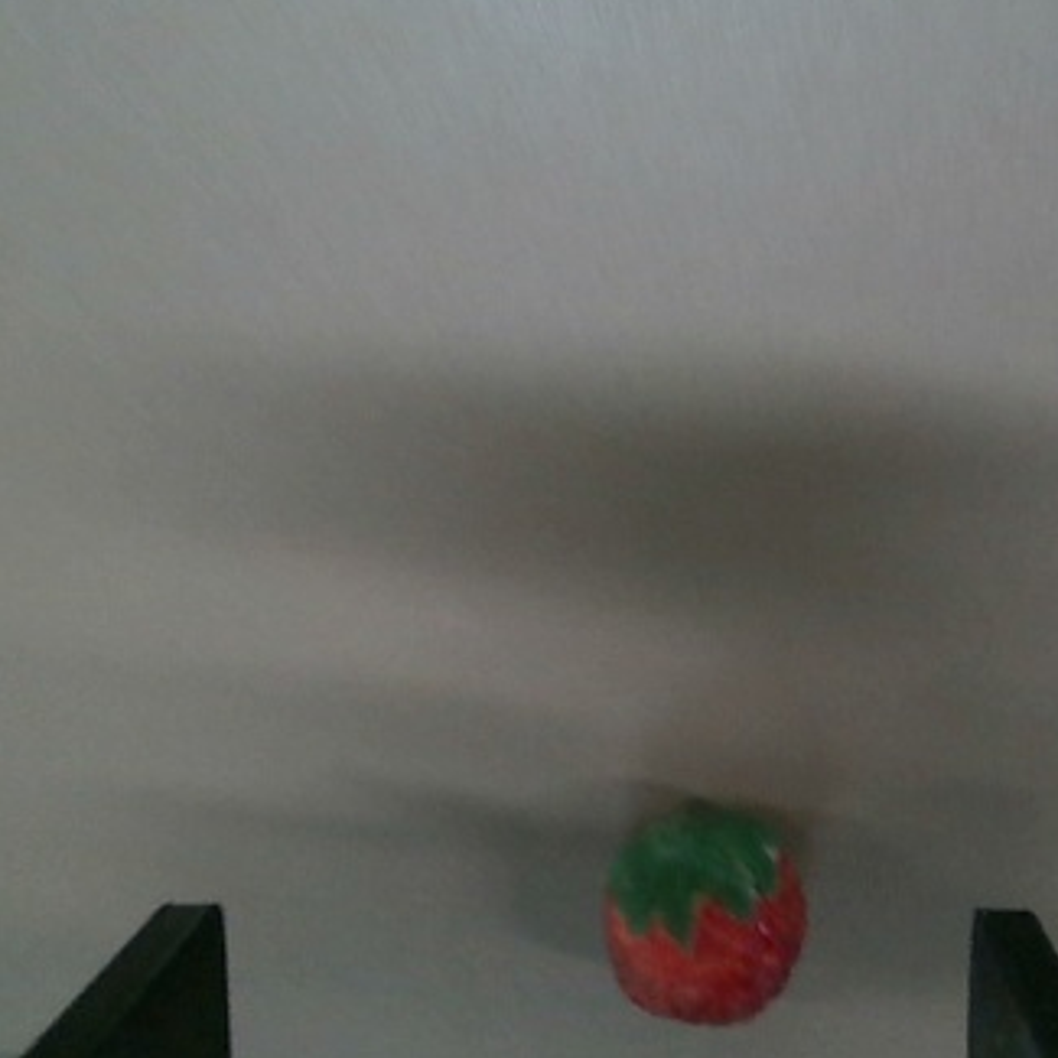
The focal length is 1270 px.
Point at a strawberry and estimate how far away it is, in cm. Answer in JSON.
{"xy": [704, 887], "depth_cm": 19.0}
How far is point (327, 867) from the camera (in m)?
0.212
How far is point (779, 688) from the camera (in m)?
0.204
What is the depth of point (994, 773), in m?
0.207
